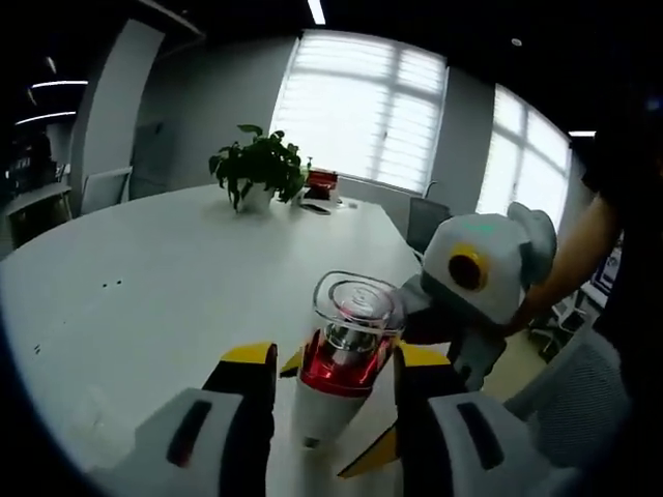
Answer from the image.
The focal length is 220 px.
the bottle at x=347, y=352 to the spot at pixel x=208, y=315 dist ... 25.8 cm.
distance from the spot at pixel x=401, y=79 to the potted plant at x=259, y=166 ... 216.3 cm.
the bottle at x=347, y=352 depth value ... 8.7 cm.
the potted plant at x=259, y=166 z-depth ... 67.5 cm.
depth reading for the spot at pixel x=208, y=315 ... 26.0 cm.
